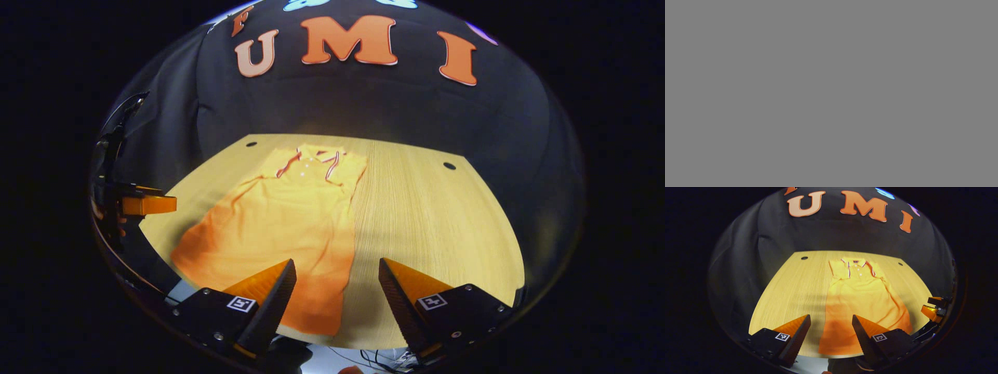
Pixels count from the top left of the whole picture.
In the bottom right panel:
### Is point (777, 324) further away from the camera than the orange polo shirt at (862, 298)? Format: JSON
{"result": false}

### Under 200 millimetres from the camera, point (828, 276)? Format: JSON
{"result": false}

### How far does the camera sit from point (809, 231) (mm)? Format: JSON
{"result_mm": 512}

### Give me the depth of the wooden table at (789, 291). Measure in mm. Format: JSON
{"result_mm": 269}

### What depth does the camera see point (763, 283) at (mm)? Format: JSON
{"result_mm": 619}

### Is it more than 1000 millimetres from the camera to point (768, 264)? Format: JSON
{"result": false}

